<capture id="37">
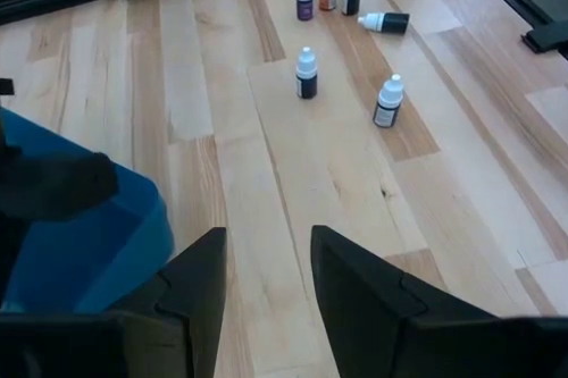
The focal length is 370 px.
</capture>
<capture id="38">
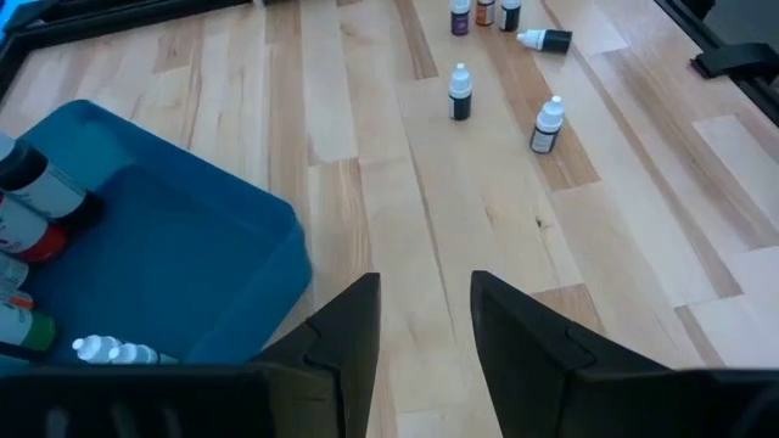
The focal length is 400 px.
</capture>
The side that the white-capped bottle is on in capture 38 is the right.
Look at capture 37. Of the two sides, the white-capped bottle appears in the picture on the right.
